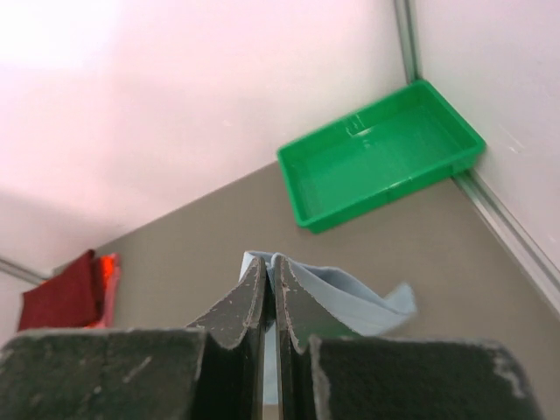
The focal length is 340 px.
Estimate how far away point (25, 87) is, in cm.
64.5
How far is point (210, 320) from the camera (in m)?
0.079
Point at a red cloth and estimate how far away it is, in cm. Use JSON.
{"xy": [66, 301], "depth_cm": 86.1}
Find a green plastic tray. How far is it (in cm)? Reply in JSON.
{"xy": [407, 142], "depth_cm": 75.8}
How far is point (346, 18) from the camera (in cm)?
66.8
